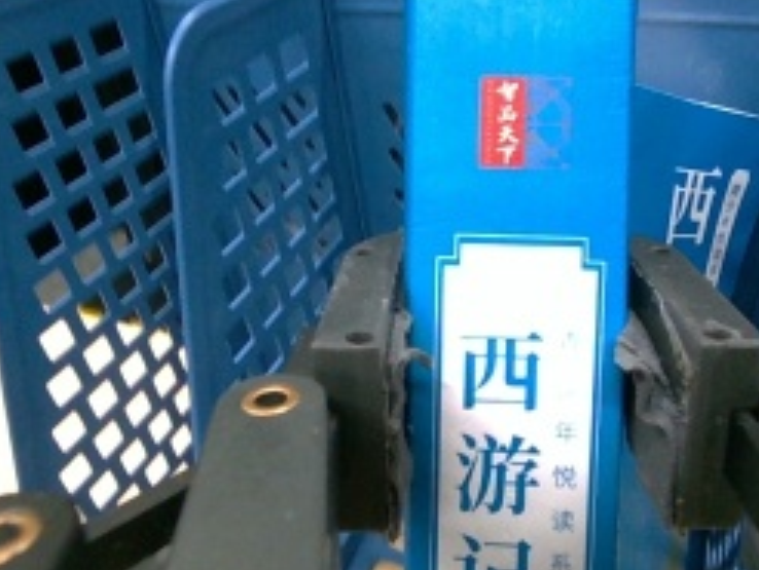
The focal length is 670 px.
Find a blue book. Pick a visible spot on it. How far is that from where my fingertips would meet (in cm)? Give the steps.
Where the fingertips would meet: pixel (502, 275), depth ≈ 11.2 cm
Blue book: pixel (519, 29), depth ≈ 8.6 cm
Ahead = object depth - fingertip depth = 8.6 - 11.2 = -2.6 cm
Right of the fingertips ≈ 0.0 cm
Down from the fingertips ≈ -3.3 cm
Distance = √(ahead² + right² + down²) = √((-2.6)² + 0.0² + (-3.3)²) = 4.2 cm
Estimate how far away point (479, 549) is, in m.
0.089
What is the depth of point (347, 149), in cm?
26.3
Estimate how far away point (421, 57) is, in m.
0.087
